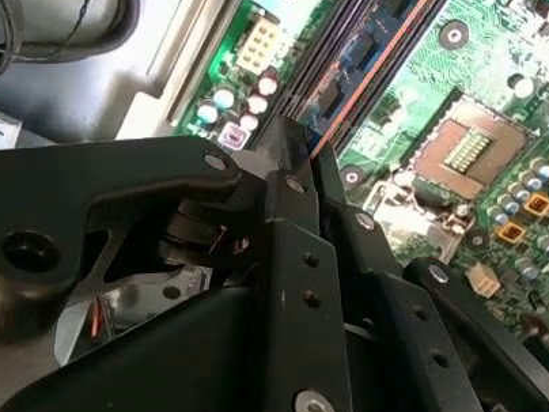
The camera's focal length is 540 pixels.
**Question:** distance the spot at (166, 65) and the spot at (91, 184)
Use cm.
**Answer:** It comes to 15.9 centimetres.

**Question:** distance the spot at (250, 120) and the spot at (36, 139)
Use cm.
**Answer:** It comes to 10.0 centimetres.

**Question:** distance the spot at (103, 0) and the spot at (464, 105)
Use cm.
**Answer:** It comes to 15.8 centimetres.

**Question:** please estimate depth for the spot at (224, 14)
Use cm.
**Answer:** About 21.5 centimetres.

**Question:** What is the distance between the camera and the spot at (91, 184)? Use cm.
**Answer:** 8.5 centimetres, roughly.

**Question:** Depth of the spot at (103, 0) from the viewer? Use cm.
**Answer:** 21.7 centimetres, roughly.

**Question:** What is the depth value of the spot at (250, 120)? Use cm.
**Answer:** It's about 21.9 centimetres away.

